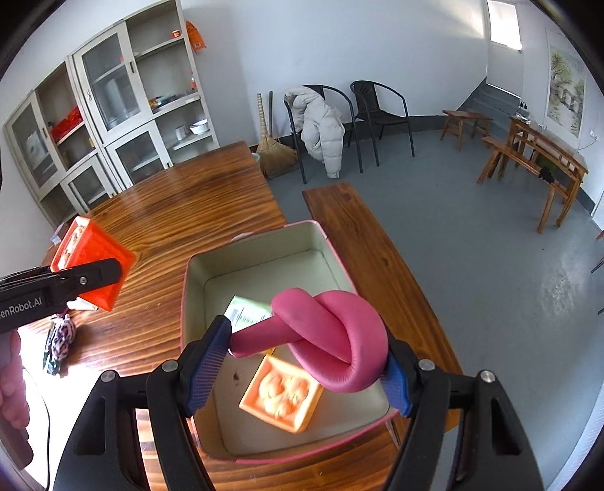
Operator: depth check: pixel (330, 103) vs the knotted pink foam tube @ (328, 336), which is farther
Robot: That would be pixel (330, 103).
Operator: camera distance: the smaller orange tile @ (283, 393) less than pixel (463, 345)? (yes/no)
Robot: Yes.
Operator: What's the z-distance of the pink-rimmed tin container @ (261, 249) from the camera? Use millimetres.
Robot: Its depth is about 310 mm.
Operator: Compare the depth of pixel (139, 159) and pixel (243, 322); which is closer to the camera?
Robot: Pixel (243, 322) is closest.
